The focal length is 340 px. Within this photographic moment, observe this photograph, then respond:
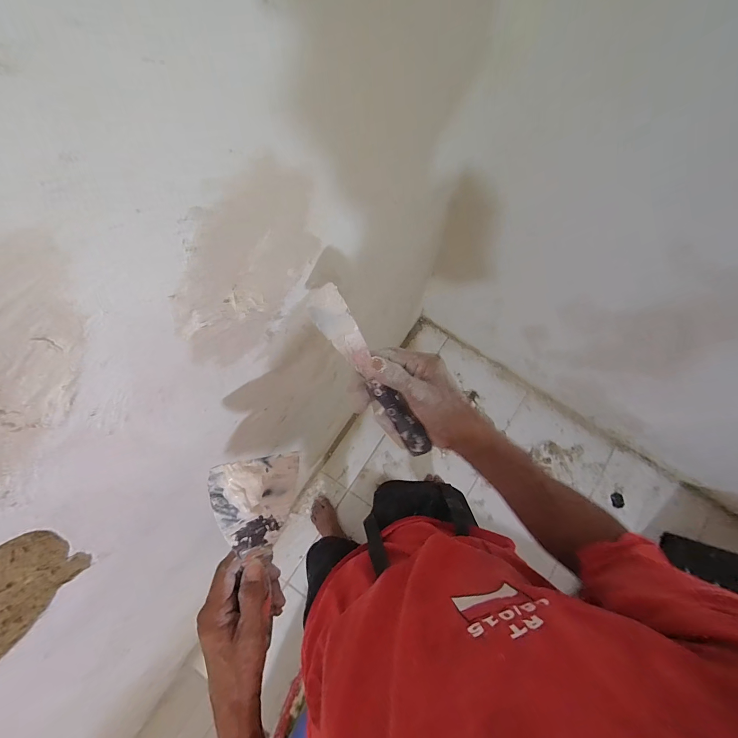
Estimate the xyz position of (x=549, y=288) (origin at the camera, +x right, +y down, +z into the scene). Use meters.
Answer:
(0.572, -0.256, 1.086)

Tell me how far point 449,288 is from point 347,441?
752 mm

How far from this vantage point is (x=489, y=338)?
4.705 feet

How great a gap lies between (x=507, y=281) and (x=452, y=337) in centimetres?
39.6

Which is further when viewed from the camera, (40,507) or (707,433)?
(707,433)

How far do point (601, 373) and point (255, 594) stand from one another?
1.284 metres

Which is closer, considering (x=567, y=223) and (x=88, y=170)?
(x=88, y=170)

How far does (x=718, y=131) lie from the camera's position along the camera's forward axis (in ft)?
1.453

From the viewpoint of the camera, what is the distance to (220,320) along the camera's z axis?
0.287m

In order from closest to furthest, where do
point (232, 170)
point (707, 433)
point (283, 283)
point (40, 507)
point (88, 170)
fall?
point (88, 170) < point (232, 170) < point (40, 507) < point (283, 283) < point (707, 433)

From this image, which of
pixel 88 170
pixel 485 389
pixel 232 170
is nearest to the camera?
pixel 88 170

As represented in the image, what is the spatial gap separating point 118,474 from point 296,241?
10.48 inches

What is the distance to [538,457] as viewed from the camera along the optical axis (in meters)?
1.413

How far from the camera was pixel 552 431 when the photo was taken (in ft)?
4.734

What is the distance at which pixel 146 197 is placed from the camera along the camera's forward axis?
17.8cm

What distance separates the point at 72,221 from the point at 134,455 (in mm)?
227

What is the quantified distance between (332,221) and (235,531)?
33.7 cm

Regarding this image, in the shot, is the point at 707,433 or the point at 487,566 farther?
the point at 707,433

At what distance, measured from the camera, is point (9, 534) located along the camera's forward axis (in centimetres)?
23.4

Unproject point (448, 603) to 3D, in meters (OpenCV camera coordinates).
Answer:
(0.072, 0.214, 0.312)

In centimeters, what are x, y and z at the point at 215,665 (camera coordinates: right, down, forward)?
(-13.7, 26.6, 30.6)

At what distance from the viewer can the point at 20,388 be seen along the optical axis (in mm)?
181

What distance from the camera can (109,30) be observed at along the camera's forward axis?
0.142 m
